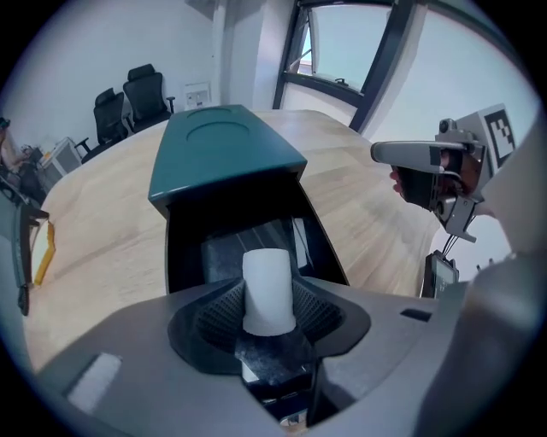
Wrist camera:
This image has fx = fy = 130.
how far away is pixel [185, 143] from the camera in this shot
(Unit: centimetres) 12.1 cm
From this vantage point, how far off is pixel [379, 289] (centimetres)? 13.4 cm
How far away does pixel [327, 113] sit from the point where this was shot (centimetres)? 83.4 cm
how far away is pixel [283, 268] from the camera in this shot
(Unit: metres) 0.093 m
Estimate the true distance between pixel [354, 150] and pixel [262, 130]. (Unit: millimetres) 347 mm
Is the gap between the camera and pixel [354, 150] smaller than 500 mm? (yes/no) yes
